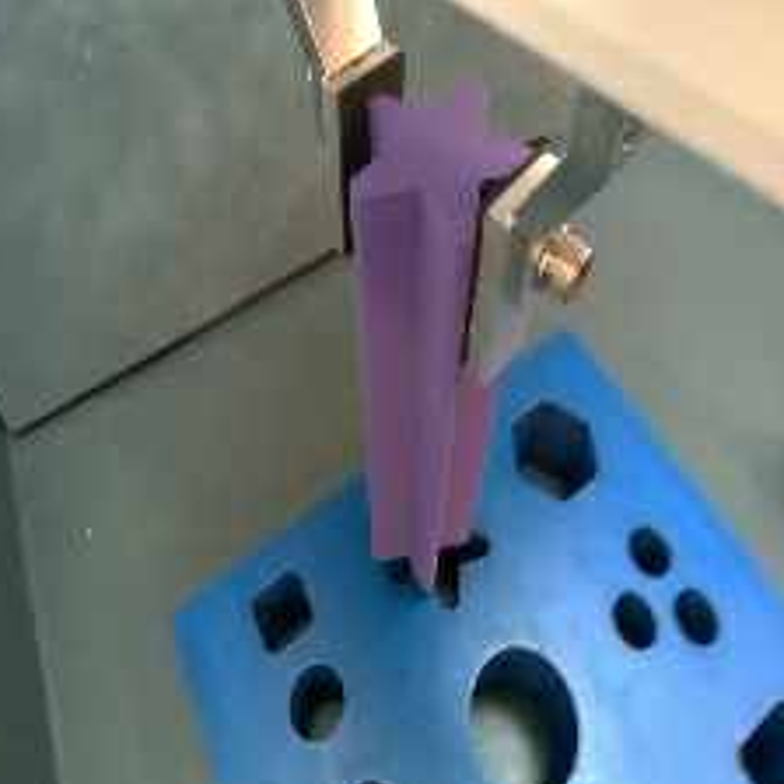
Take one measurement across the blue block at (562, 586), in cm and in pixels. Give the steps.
Real size ≈ 24.0 cm
Edges: (211, 586), (771, 586)
Size in the image = 771 − 211 = 560 px
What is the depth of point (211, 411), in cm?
34.0
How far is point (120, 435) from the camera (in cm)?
33.4
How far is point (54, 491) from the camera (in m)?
0.318
